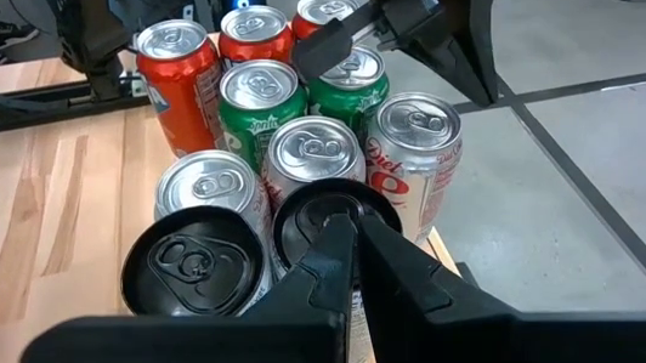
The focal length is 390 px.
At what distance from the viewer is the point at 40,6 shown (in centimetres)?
149.7

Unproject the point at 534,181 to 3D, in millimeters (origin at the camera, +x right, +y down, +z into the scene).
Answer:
(894, 0, 1652)

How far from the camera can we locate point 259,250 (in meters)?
0.157

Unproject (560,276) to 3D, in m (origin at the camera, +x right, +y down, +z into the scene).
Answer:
(0.835, 0.333, 1.384)

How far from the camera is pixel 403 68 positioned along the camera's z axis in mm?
2119

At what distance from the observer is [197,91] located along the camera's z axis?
12.52 inches

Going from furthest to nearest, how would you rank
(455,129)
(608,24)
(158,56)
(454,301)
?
(608,24)
(158,56)
(455,129)
(454,301)

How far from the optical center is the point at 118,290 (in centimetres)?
46.1

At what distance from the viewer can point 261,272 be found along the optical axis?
0.152 m

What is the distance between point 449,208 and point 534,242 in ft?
1.075

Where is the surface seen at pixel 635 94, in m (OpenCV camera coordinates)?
(1.622, -0.453, 2.000)

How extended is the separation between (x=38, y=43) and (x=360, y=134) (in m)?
2.579

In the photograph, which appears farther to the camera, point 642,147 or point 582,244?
point 642,147

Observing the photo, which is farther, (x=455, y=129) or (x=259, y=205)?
(x=455, y=129)

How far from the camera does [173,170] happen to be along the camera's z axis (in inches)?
8.92

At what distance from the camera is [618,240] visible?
1.465 meters

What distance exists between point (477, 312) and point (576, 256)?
1.658 m

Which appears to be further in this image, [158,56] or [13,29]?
[13,29]

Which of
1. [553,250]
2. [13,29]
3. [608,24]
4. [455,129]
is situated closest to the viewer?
[455,129]

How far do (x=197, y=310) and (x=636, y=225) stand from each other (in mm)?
1861

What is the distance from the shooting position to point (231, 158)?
23.6 cm

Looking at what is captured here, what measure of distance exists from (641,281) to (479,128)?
0.857m

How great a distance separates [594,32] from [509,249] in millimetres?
1784
